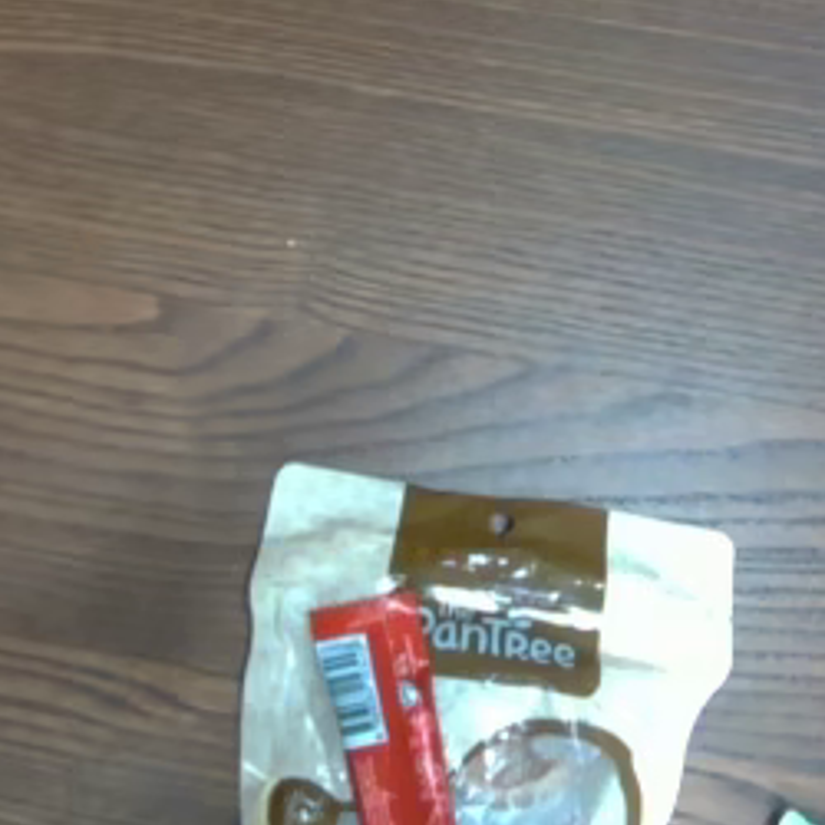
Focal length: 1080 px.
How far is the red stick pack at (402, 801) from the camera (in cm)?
31.7
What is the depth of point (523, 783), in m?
0.33
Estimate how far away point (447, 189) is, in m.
0.39
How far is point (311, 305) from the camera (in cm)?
37.7
